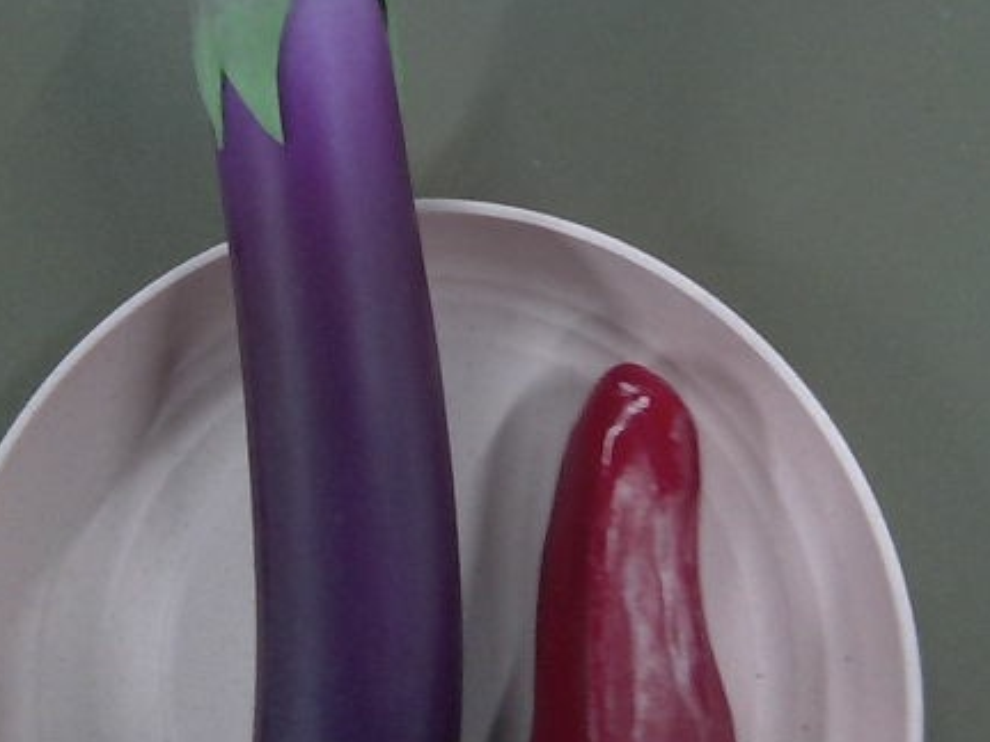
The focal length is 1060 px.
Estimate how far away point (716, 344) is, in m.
0.222
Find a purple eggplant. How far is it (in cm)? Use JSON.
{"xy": [340, 351], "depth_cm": 19.2}
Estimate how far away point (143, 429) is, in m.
0.241
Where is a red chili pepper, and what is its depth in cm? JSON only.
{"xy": [633, 729], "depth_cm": 20.0}
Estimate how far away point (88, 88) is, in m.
0.266
